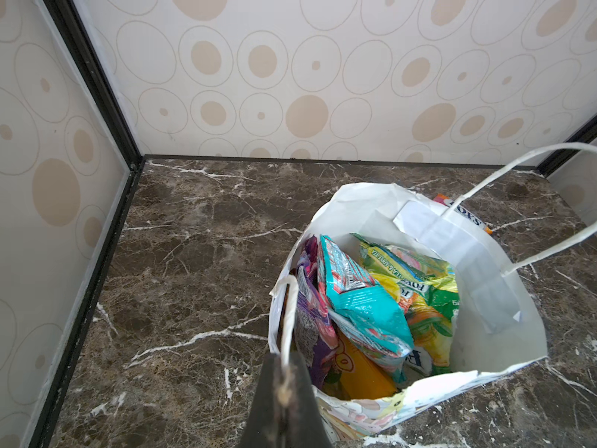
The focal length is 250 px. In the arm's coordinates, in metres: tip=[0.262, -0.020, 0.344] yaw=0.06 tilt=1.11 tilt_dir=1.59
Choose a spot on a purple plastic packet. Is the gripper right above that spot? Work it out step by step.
Purple plastic packet: at (311, 322)
Going straight down, the gripper lands at: (263, 411)
Offset right in the image ≈ 0.042 m
Offset up in the image ≈ 0.060 m
Image right, in the arm's axes = (cos(yaw), sin(yaw)) = (cos(0.06), sin(0.06)) = (0.998, 0.060)
Image up, in the arm's axes = (-sin(yaw), cos(yaw)) = (-0.060, 0.998)
Move = offset right * image right + offset up * image up = 0.042 * (0.998, 0.060) + 0.060 * (-0.060, 0.998) = (0.038, 0.062) m
Target = tip + move = (0.262, -0.020) + (0.038, 0.062) = (0.300, 0.042) m
Length of the move = sqrt(0.038^2 + 0.062^2) = 0.073 m
Lined up (within 0.02 m)? 0.073 >= 0.02, so no
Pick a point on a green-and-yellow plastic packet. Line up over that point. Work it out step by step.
Green-and-yellow plastic packet: at (419, 286)
Going straight down, the gripper lands at: (263, 411)
Offset right in the image ≈ 0.154 m
Offset up in the image ≈ 0.088 m
Image right, in the arm's axes = (cos(yaw), sin(yaw)) = (cos(0.06), sin(0.06)) = (0.998, 0.060)
Image up, in the arm's axes = (-sin(yaw), cos(yaw)) = (-0.060, 0.998)
Move = offset right * image right + offset up * image up = 0.154 * (0.998, 0.060) + 0.088 * (-0.060, 0.998) = (0.148, 0.097) m
Target = tip + move = (0.262, -0.020) + (0.148, 0.097) = (0.410, 0.077) m
Length of the move = sqrt(0.148^2 + 0.097^2) = 0.177 m
Lined up to begin with (within 0.02 m)? 0.177 >= 0.02, so no
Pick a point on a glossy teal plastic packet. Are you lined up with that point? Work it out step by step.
Glossy teal plastic packet: at (362, 310)
Going straight down, the gripper lands at: (263, 411)
Offset right in the image ≈ 0.084 m
Offset up in the image ≈ 0.061 m
Image right, in the arm's axes = (cos(yaw), sin(yaw)) = (cos(0.06), sin(0.06)) = (0.998, 0.060)
Image up, in the arm's axes = (-sin(yaw), cos(yaw)) = (-0.060, 0.998)
Move = offset right * image right + offset up * image up = 0.084 * (0.998, 0.060) + 0.061 * (-0.060, 0.998) = (0.080, 0.066) m
Target = tip + move = (0.262, -0.020) + (0.080, 0.066) = (0.342, 0.046) m
Length of the move = sqrt(0.080^2 + 0.066^2) = 0.104 m
Lined up (within 0.02 m)? 0.104 >= 0.02, so no
